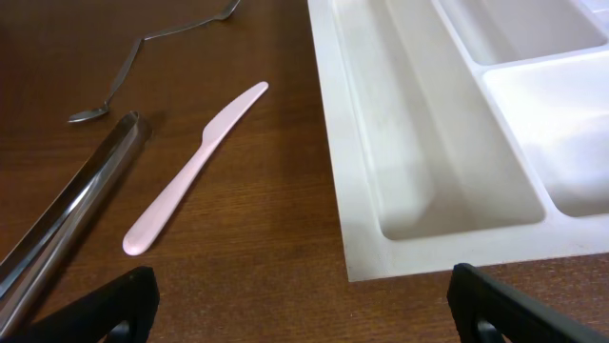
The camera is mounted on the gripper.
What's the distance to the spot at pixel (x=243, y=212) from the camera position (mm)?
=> About 217 mm.
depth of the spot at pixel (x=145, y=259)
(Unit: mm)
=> Roughly 211 mm.
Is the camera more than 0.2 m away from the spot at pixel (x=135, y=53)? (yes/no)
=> Yes
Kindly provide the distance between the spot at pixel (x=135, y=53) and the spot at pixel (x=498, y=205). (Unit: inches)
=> About 14.8 in, straight-line.
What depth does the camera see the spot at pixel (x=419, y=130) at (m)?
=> 0.228 m, roughly.
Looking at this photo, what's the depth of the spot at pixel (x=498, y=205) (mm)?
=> Maybe 174 mm.
